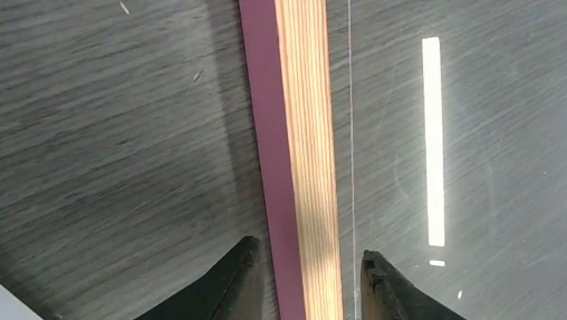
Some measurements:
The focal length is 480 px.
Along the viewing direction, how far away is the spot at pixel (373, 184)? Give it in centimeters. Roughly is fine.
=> I'd estimate 19 centimeters.
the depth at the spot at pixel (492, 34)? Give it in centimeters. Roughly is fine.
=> The spot at pixel (492, 34) sits about 20 centimeters away.
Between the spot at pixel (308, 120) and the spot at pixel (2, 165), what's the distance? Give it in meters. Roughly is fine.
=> Around 0.08 meters.
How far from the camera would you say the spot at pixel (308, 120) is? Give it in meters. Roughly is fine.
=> Looks like 0.14 meters.
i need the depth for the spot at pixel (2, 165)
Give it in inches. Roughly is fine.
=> Somewhere near 5 inches.
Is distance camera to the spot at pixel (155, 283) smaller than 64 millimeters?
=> No.
